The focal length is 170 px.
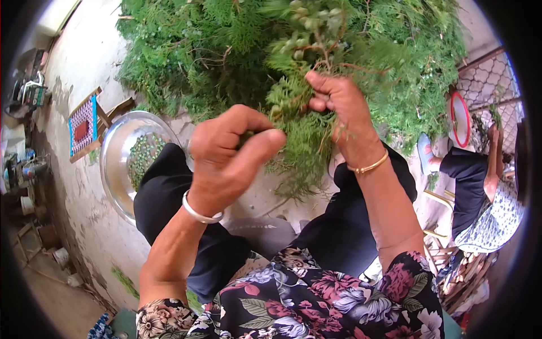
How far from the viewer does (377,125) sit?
0.66 meters

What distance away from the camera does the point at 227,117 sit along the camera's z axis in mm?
140

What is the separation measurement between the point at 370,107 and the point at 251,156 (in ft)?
2.24

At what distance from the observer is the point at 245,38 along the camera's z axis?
0.35m

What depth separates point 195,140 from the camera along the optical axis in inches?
5.31

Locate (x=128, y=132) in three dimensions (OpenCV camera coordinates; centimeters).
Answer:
(-59.4, -13.3, 58.3)

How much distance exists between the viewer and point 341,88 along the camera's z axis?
0.17m

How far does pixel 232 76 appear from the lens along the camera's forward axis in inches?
20.31

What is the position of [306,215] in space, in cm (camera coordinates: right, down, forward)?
(18.2, 22.1, 69.4)

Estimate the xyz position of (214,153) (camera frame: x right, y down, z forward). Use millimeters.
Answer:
(-39, -7, 136)

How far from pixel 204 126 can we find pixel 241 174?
0.165 ft

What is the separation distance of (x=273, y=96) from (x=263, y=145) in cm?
11.2

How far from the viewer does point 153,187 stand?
247mm

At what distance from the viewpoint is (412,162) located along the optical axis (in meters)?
0.67

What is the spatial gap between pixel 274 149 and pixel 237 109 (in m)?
0.05

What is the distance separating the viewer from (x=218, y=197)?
153 mm

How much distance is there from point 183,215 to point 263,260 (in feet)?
0.76
